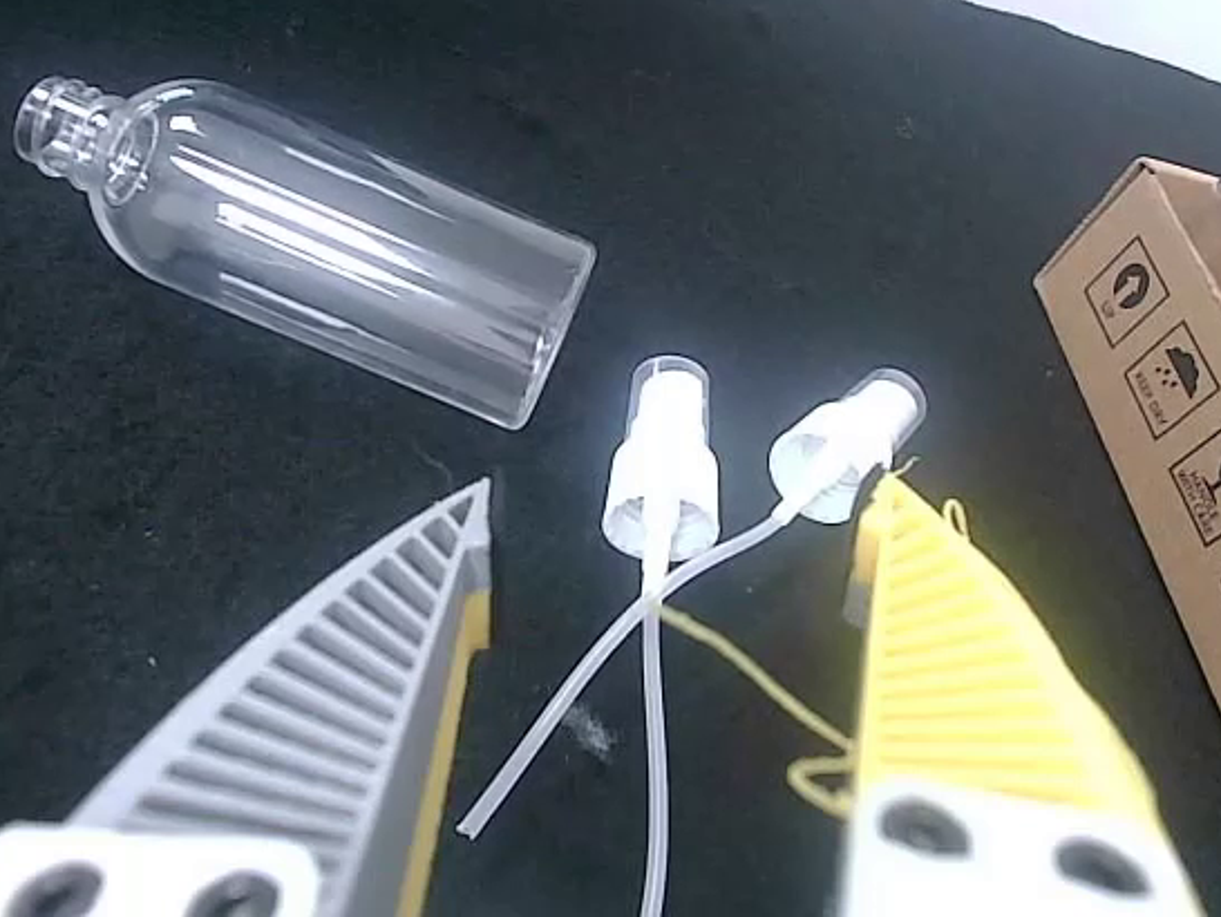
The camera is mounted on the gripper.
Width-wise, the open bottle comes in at 1.8 inches.
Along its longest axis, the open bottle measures 4.8 inches.
